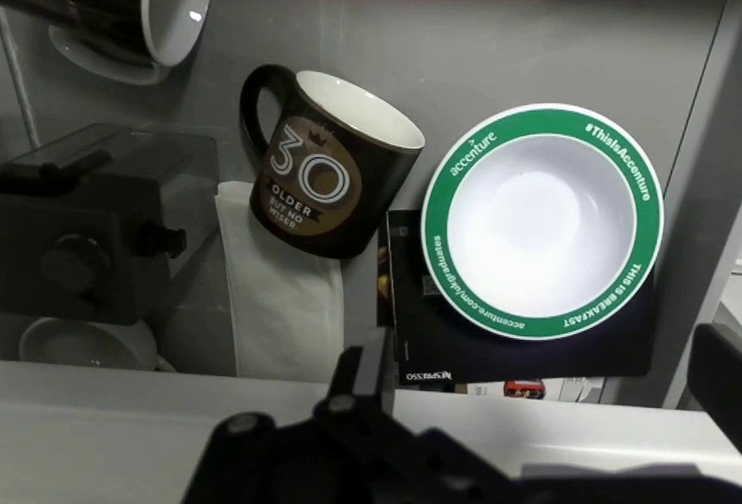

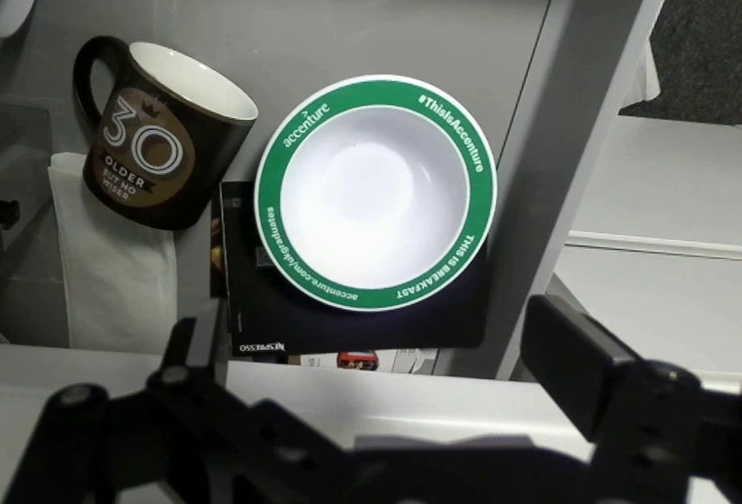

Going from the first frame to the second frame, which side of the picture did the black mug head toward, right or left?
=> Left
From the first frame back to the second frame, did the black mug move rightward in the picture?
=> No
